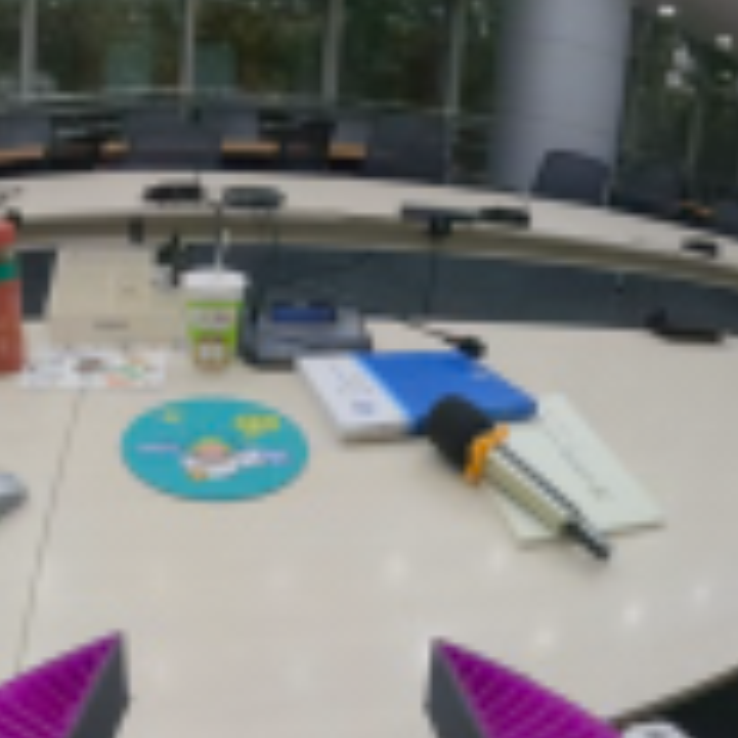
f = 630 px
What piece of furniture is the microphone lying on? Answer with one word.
Table
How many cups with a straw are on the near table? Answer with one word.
One
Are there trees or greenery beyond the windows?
Yes, there's greenery outside.
Need depth of the round teal mat at pixel (218, 454) from the camera.
Its depth is about 0.70 meters.
